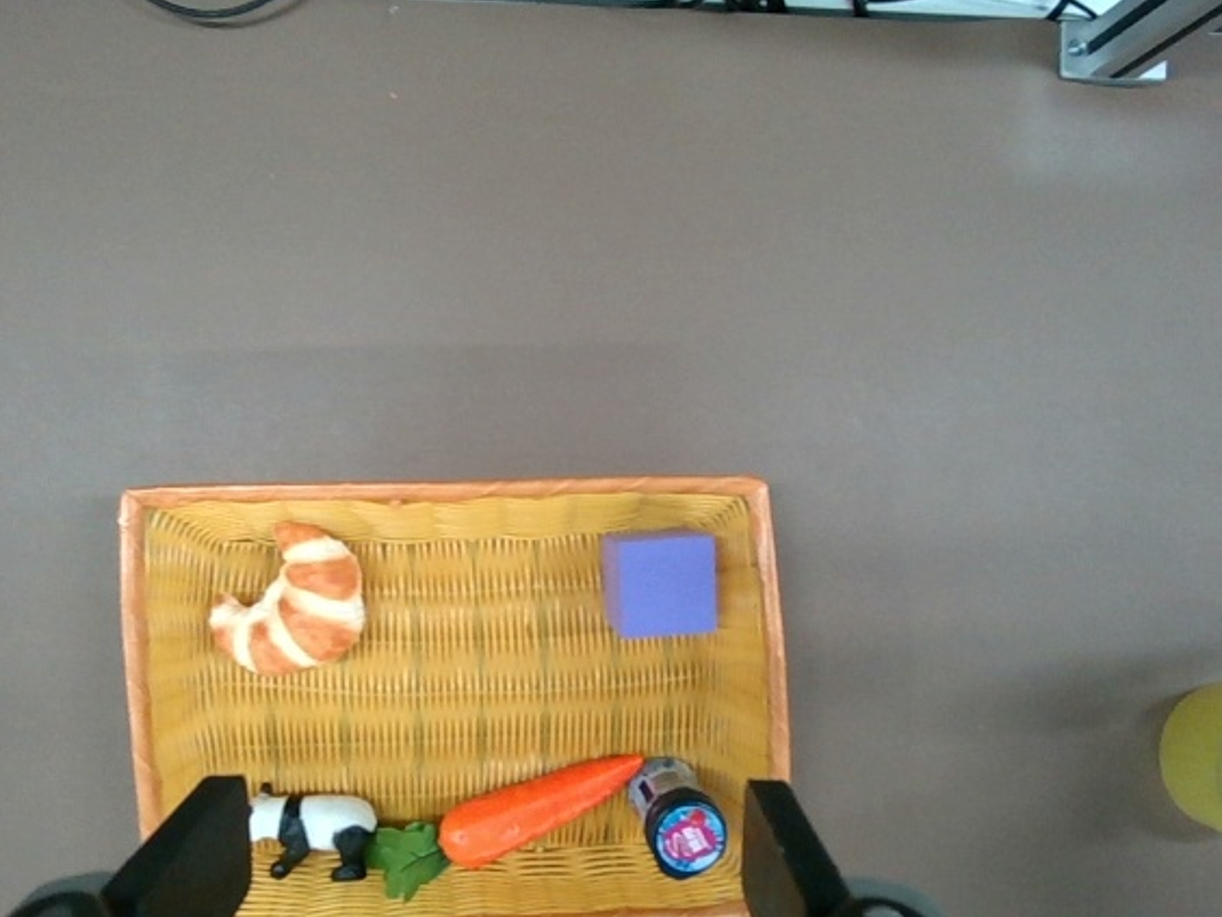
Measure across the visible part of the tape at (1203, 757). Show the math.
Physical span ≈ 9.6 cm
Opposite edges: (1196, 688), (1196, 822)
Apparent span = 822 - 688 = 134 px
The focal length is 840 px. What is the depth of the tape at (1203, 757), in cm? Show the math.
Distance = focal length * physical span / apparent span = 840 * 9.6 / 134 = 60.2 cm
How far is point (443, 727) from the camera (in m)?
0.569
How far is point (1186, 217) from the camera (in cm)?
61.7
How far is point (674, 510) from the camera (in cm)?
54.5
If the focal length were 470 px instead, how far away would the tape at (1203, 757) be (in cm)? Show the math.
Distance = focal length * physical span / apparent span = 470 * 9.6 / 134 = 33.7 cm
